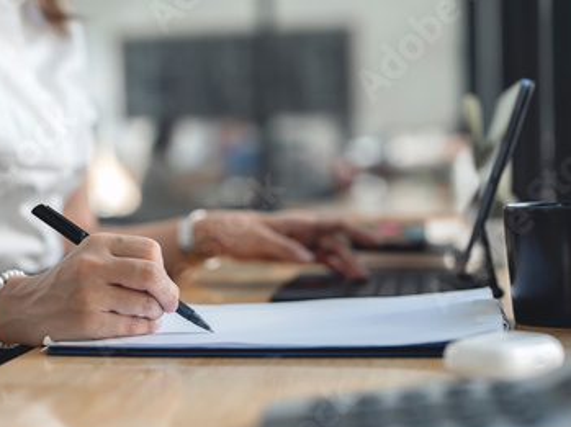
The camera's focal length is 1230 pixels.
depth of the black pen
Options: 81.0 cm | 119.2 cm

81.0 cm

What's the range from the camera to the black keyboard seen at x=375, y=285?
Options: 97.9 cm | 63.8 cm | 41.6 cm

97.9 cm

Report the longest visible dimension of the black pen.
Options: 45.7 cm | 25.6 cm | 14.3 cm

14.3 cm

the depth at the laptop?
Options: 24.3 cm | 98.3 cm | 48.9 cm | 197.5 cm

98.3 cm

